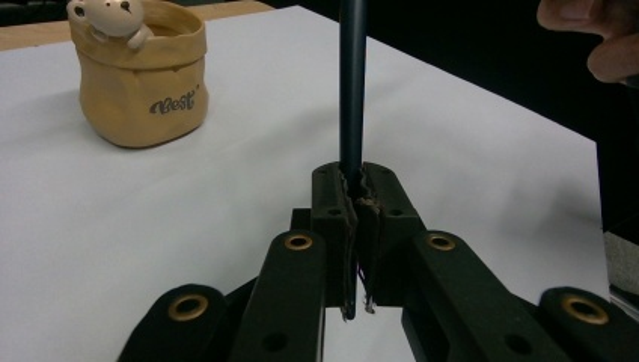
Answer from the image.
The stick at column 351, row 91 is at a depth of 9.9 cm.
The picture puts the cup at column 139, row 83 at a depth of 20.1 cm.
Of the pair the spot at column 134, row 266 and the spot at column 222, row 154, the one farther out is the spot at column 222, row 154.
